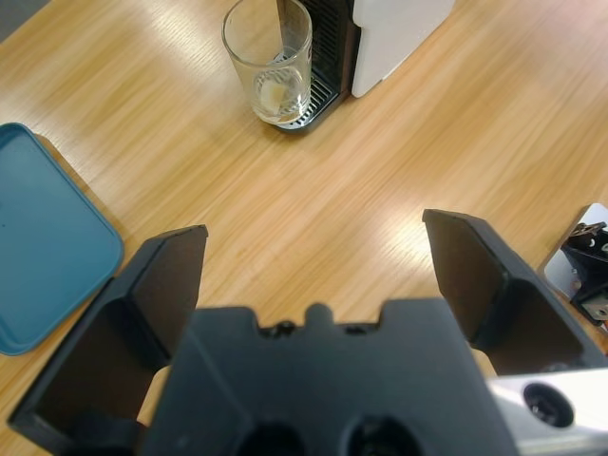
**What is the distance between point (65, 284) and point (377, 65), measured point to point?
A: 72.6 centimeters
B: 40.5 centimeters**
B

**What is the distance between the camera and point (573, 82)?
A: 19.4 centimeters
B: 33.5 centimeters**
B

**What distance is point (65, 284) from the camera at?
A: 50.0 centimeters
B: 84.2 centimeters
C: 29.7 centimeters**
C

